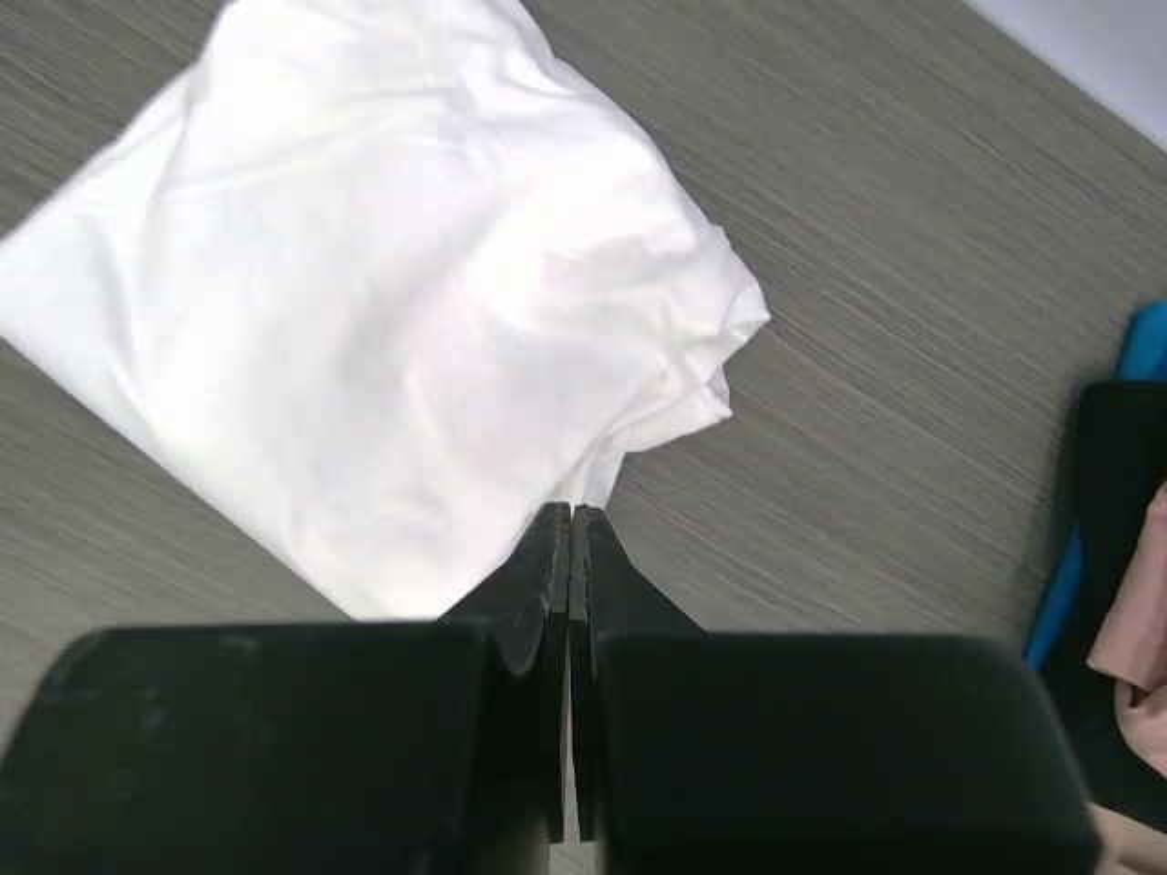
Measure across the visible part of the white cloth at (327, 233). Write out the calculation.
Physical span ≈ 23.3 cm
Endpoints: (171, 85), (605, 498)
Apparent span = sqrt((605 - 171)^2 + (498 - 85)^2) = 599 px
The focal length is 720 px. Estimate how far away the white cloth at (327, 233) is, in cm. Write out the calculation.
Depth = focal length * physical span / apparent span = 720 * 23.3 / 599 = 28.0 cm
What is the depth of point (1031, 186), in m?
0.354
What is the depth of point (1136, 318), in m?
0.357
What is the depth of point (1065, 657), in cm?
32.3
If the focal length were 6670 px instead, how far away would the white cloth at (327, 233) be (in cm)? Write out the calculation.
Depth = focal length * physical span / apparent span = 6670 * 23.3 / 599 = 259.5 cm
